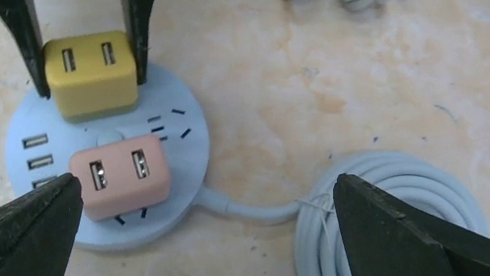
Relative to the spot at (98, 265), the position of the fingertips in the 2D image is higher.
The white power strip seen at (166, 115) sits 10 centimeters from the gripper's fingertips.
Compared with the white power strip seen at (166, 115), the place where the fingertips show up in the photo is lower.
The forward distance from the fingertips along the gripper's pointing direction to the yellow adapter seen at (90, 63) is 7 centimeters.
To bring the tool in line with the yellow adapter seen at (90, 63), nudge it left.
